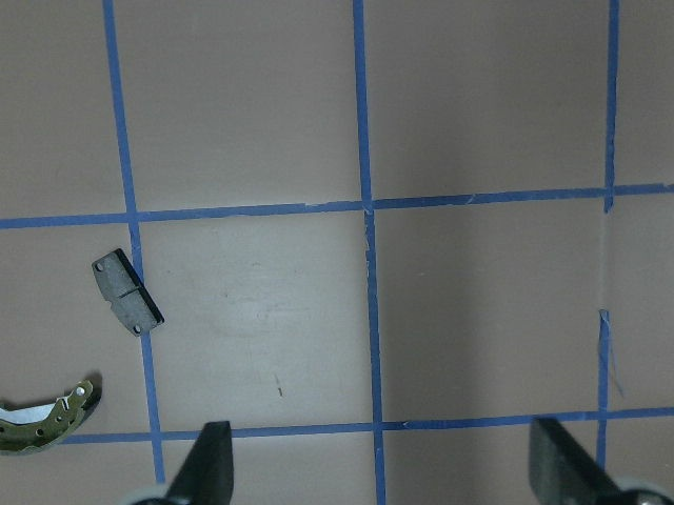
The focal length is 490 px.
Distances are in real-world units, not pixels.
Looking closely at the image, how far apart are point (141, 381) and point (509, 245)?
0.412 meters

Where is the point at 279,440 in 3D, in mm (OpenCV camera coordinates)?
(-65, 202, 531)

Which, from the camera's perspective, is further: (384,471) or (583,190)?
(384,471)

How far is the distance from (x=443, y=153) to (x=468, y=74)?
3.09 inches

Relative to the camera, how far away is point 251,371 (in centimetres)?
52.0

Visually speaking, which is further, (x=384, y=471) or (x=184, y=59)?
(x=384, y=471)

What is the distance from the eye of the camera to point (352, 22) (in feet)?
1.539

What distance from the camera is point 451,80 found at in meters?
0.476

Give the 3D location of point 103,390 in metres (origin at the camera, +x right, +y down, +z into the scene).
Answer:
(-0.253, 0.147, 0.524)

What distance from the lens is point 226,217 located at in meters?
0.497

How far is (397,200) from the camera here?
0.493 meters

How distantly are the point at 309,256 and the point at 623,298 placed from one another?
1.082ft

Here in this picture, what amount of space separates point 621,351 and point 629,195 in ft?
0.541

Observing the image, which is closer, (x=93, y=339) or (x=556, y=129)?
(x=556, y=129)

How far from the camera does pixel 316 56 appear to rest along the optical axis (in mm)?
474

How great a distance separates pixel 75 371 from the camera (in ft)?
1.708

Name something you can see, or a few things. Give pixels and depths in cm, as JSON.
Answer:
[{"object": "brake shoe", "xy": [42, 421], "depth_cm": 50.8}]

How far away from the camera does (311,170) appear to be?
490mm
